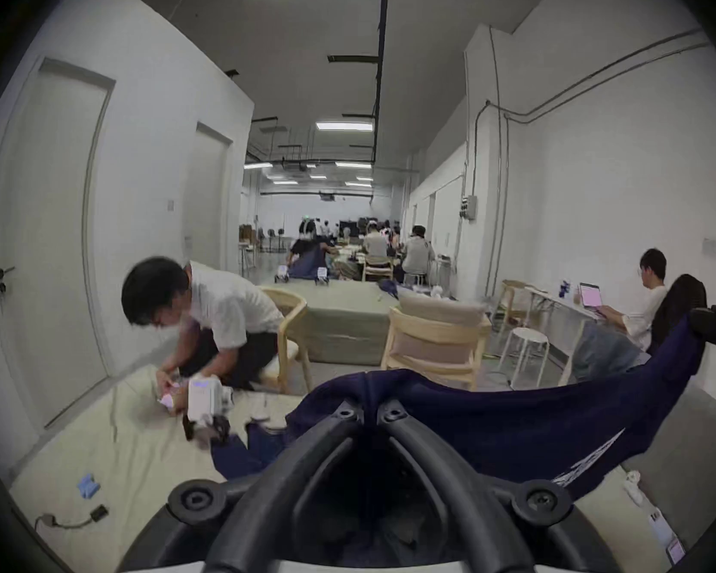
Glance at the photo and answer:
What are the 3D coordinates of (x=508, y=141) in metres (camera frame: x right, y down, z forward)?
(2.188, -2.210, 2.788)

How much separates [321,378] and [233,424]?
1136 mm

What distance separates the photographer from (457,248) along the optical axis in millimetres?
4136

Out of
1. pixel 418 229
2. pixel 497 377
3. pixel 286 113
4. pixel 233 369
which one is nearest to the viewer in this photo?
pixel 233 369

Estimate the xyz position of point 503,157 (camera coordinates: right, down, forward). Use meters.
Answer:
(2.087, -1.925, 2.857)

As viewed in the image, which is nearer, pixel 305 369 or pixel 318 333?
pixel 305 369

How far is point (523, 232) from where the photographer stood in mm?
2999

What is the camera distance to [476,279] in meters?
3.31

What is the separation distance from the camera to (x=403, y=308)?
1.15 metres

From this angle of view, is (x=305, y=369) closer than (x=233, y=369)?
No

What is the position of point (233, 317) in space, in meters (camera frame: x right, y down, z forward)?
(-0.461, 0.110, 0.827)

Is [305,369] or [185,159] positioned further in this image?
[185,159]

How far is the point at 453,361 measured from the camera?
1.19 m

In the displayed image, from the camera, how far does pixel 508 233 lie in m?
3.07

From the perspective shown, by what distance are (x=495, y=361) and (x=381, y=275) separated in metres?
2.86

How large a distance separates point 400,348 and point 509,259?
2814 millimetres

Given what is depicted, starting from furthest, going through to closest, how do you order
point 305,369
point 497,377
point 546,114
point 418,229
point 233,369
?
point 418,229 > point 546,114 > point 497,377 > point 305,369 > point 233,369

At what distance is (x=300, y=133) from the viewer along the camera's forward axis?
300.77 inches

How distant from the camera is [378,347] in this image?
1.88 meters

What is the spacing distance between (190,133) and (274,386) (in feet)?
8.46

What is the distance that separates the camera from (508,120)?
8.864 feet

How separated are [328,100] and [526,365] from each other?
8.06 meters

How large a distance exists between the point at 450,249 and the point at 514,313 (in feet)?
7.79
